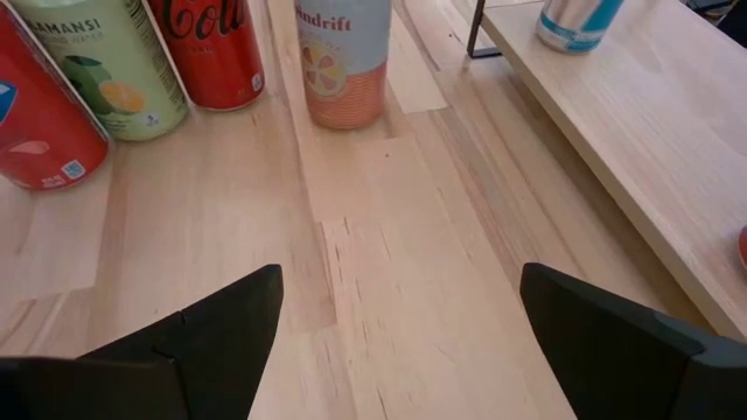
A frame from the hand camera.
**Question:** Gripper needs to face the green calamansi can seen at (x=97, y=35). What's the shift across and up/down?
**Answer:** 0.174 metres to the left; 0.077 metres up

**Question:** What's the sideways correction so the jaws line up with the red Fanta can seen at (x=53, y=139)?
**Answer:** 0.213 metres to the left

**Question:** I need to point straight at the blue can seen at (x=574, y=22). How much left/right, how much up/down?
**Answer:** 0.148 metres to the right; 0.092 metres up

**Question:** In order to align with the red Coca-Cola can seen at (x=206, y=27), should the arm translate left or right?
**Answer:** left

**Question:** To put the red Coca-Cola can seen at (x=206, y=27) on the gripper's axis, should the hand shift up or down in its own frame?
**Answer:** up

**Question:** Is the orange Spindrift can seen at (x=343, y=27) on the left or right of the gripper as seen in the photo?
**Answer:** left

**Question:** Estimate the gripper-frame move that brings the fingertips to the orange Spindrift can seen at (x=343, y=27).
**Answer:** 0.028 metres to the left; 0.082 metres up; 0.166 metres forward

